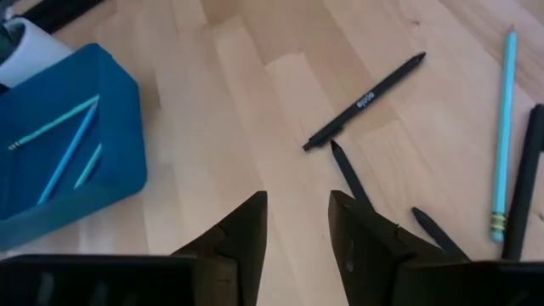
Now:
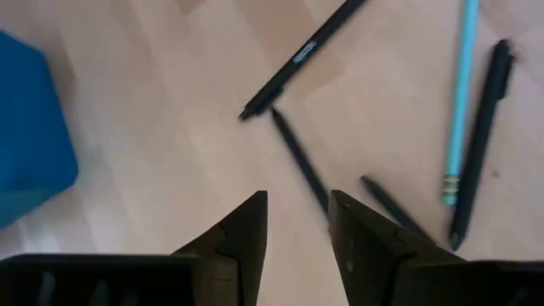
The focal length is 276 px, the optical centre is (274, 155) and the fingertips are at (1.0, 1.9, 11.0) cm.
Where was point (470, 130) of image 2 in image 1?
[514, 176]
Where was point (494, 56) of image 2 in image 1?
[532, 117]
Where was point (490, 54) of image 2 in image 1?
[528, 115]
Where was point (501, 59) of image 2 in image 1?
[539, 118]
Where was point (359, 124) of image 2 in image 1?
[410, 163]
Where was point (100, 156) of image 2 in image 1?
[170, 169]
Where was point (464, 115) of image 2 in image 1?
[507, 162]
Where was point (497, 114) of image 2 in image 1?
[540, 163]
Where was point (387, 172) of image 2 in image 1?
[437, 207]
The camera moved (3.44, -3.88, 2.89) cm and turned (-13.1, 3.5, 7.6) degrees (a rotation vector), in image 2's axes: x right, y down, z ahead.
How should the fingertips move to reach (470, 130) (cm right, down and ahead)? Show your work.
Same point in image 1: (514, 176)
Lens distortion: small
Without the rotation = (514, 176) rotated by (13.1, -3.5, -7.6) degrees = (487, 83)
Parallax in y = 83 - 130 = -47 px
Pixels from centre = 83 - 155 = -72 px
Depth = (focal length * move down - pixels from centre * move ahead) / parallax = (276 * (-3.88) - (-72) * 2.89) / (-47) = (-1070.88 - (-208.08)) / (-47) = -862.8 / (-47) = 18.4 cm
Right of the camera = (x - centre x) * depth / focal length = (470 - 274) * 18.4 / 276 = 13.1 cm
Down from the camera = (y - centre y) * depth / focal length = (130 - 155) * 18.4 / 276 = -1.7 cm
From the fingertips = (right, down, depth) - fingertips = (13.1, -1.7, 18.4) - (1.0, 1.9, 11.0) = (12.1, -3.6, 7.4) cm
Would closing now pinch that exact spot? no
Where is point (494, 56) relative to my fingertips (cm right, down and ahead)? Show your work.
Same point in image 1: (532, 117)
Lens distortion: small
Without the rotation = (532, 117) rotated by (13.1, -3.5, -7.6) degrees = (508, 19)
Parallax in y = 19 - 56 = -37 px
Pixels from centre = 19 - 155 = -136 px
Depth = (focal length * move down - pixels from centre * move ahead) / parallax = (276 * (-3.88) - (-136) * 2.89) / (-37) = (-1070.88 - (-393.04)) / (-37) = -677.84 / (-37) = 18.3 cm
Right of the camera ~ 14.8 cm
Down from the camera ~ -6.7 cm
From the fingertips = (right, down, depth) - fingertips = (14.8, -6.7, 18.3) - (1.0, 1.9, 11.0) = (13.8, -8.6, 7.3) cm
Would closing now pinch that exact spot? no
